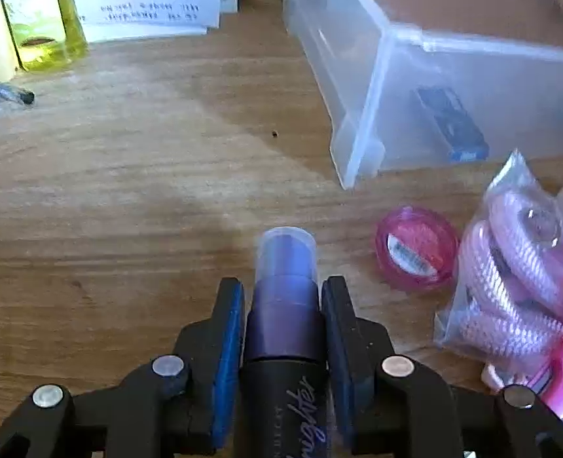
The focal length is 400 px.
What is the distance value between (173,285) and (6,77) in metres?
0.19

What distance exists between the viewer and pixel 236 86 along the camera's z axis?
21.1 centimetres

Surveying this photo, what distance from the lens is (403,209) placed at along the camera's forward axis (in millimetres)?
156

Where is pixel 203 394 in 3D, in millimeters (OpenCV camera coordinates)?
(-15, 33, 74)

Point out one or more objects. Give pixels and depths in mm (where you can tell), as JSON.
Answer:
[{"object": "pink round tin", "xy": [415, 248], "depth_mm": 147}, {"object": "clear plastic bin", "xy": [468, 53]}, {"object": "bagged pink rope", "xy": [514, 295]}]

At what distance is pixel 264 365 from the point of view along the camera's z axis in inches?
3.69

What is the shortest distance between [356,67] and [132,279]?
117 mm

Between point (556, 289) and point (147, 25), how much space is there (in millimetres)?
274

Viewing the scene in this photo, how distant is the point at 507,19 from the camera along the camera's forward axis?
272mm

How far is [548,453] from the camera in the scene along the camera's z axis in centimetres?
5.3

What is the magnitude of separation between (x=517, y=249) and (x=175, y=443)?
126 mm

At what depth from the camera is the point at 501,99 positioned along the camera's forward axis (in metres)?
0.15

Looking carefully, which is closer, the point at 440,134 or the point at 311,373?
the point at 311,373

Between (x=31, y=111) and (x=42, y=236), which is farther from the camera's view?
(x=31, y=111)

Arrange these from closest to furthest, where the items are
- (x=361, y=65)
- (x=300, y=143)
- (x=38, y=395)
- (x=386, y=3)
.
(x=38, y=395), (x=361, y=65), (x=300, y=143), (x=386, y=3)

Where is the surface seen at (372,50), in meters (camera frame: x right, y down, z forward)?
(0.031, -0.059, 0.123)

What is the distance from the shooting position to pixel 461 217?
0.561 feet

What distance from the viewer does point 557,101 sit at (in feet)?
0.51
